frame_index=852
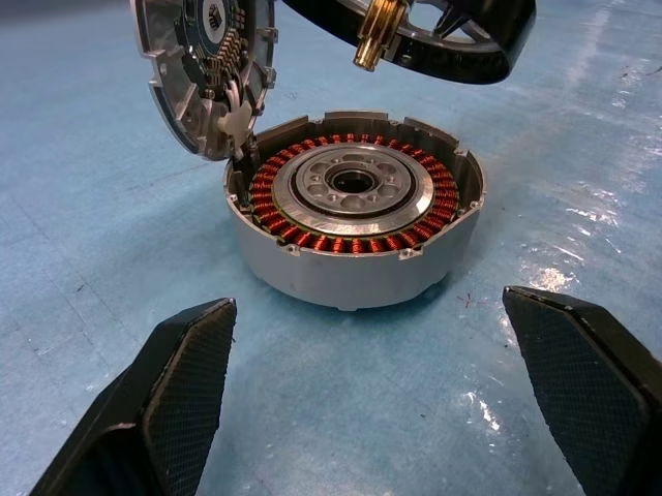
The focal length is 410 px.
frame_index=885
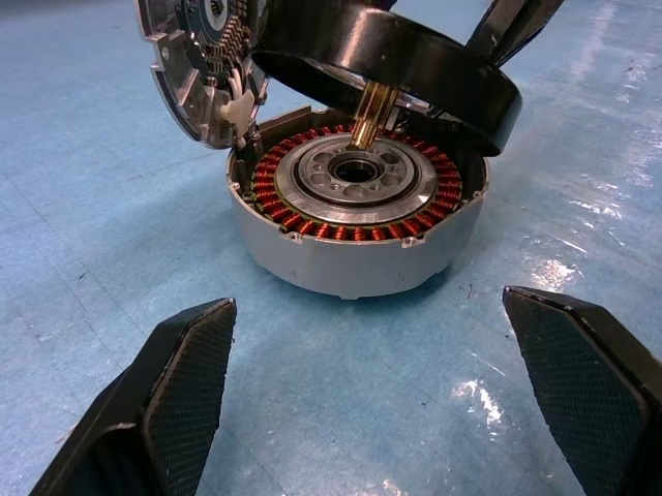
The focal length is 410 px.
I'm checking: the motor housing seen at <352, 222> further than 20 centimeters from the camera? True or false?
false
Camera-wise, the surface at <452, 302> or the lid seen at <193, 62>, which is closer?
the lid seen at <193, 62>
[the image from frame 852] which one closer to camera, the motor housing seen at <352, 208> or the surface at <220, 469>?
the surface at <220, 469>
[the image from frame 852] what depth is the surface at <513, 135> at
22.7 centimeters
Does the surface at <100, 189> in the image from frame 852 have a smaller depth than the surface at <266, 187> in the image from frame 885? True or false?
false
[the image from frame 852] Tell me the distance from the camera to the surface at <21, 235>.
16.1 centimeters
